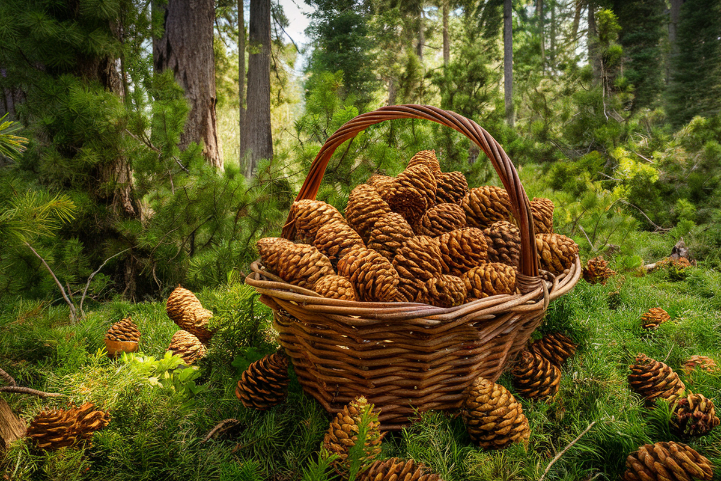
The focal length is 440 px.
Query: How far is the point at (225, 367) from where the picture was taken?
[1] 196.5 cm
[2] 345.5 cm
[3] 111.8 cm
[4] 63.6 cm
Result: [4] 63.6 cm
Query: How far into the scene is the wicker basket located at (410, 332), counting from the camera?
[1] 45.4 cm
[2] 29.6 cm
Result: [1] 45.4 cm
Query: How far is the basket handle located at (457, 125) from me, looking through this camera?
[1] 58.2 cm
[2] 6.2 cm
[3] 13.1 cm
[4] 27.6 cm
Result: [1] 58.2 cm
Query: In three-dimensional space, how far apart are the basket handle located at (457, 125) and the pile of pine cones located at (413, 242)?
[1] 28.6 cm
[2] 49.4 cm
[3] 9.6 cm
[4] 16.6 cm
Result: [4] 16.6 cm
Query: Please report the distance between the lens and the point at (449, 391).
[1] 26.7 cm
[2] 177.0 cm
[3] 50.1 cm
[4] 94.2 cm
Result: [3] 50.1 cm
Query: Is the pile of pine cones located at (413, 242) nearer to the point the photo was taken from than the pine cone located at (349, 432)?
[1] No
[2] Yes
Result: [1] No
